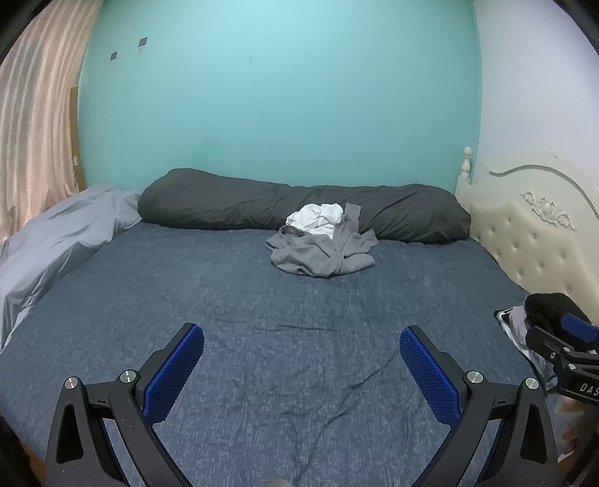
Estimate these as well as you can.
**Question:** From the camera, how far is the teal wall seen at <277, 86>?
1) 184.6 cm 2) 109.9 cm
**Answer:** 2

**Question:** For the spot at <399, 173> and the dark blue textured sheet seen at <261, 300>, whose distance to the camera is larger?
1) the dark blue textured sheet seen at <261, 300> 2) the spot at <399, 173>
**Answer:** 2

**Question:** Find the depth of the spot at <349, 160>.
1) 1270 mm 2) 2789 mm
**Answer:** 1

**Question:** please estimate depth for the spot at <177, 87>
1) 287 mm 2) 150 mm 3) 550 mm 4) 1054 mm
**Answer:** 4

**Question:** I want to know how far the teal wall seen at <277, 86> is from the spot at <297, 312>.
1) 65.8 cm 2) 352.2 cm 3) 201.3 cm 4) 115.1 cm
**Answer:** 4

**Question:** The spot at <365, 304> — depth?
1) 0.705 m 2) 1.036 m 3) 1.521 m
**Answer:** 1

